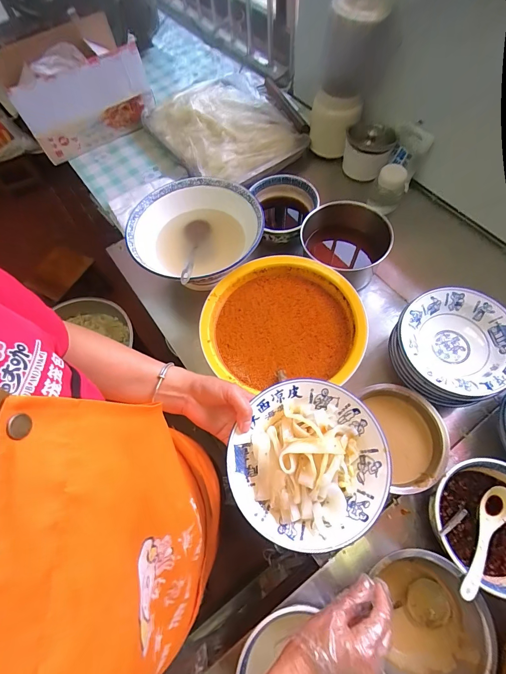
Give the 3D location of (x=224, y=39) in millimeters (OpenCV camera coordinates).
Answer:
(-124, -1297, 1411)

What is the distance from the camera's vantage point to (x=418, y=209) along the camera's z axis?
2.910 ft

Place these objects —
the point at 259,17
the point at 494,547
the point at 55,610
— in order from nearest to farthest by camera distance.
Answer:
the point at 55,610 < the point at 494,547 < the point at 259,17

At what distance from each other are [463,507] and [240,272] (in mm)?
584

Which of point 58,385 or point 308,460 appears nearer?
point 58,385

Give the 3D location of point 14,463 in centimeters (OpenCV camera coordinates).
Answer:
(-12.9, 6.9, 17.5)

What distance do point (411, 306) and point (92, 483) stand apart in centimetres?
57.8

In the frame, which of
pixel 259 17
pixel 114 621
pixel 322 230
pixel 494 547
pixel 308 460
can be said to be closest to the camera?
pixel 114 621

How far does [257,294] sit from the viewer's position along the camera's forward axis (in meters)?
0.68

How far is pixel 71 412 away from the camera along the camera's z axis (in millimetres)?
214

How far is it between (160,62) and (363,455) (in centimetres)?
168.5

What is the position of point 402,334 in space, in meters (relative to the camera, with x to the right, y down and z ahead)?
(0.268, -0.005, 0.581)

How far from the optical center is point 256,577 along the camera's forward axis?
109.4 cm

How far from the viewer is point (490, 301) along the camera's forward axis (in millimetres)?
586

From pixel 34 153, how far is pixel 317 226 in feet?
6.50

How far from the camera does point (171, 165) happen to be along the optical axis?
1.07 m

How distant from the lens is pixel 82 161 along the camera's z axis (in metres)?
1.03

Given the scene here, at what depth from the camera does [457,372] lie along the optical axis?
1.896 feet

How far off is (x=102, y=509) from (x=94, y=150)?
1187 millimetres

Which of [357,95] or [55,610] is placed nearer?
[55,610]

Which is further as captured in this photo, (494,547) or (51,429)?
(494,547)

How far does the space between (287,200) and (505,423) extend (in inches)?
28.35

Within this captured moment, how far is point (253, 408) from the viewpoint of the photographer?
43.6cm
